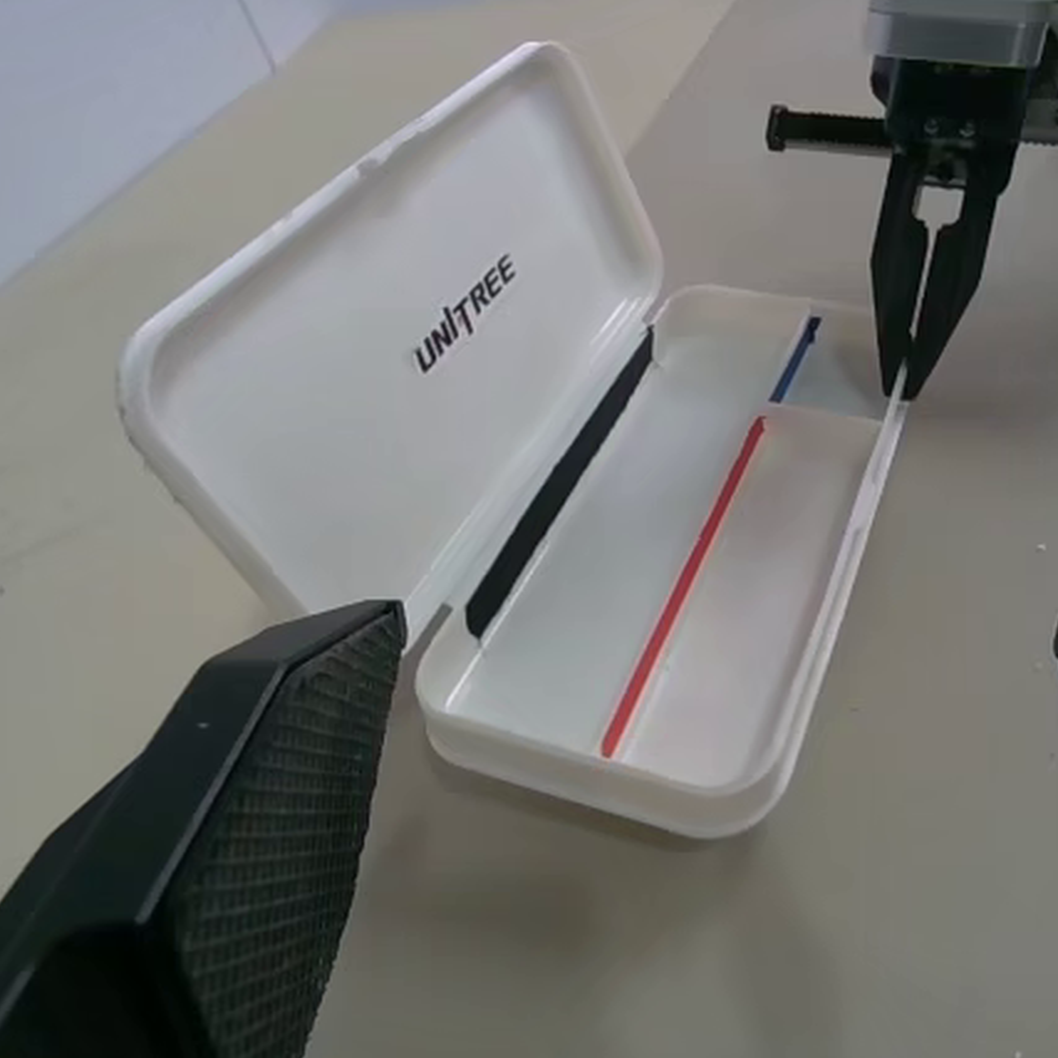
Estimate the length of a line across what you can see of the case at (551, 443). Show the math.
Real size ≈ 15.9 cm
Opposite edges: (290, 212), (821, 681)
Size in the image = √((821 - 290)² + (681 - 212)²) = 708 px
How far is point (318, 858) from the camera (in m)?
0.077
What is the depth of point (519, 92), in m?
0.284
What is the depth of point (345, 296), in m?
0.226
